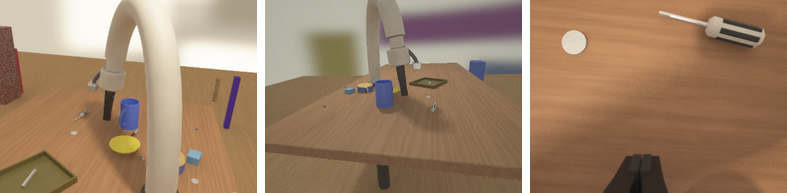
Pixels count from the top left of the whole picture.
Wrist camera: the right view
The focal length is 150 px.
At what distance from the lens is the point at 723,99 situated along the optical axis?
139 millimetres

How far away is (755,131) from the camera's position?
0.138 metres

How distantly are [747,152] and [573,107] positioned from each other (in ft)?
0.531

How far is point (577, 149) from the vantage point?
136mm

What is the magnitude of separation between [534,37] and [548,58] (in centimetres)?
2.4

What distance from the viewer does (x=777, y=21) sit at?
0.141 meters

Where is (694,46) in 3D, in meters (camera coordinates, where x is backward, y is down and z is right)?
(-0.140, -0.045, 0.033)

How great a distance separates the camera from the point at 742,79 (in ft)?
0.457

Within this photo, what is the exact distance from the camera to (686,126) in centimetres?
13.8

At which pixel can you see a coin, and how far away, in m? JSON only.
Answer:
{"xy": [574, 42], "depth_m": 0.136}

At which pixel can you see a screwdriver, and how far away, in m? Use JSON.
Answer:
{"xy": [726, 29], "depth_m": 0.124}

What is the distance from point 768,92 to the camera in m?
0.140

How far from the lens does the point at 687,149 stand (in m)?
0.137

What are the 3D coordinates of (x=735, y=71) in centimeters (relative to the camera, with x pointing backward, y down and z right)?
(-14.0, -2.3, 7.0)

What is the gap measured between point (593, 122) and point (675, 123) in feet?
0.242

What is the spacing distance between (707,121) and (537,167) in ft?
0.514
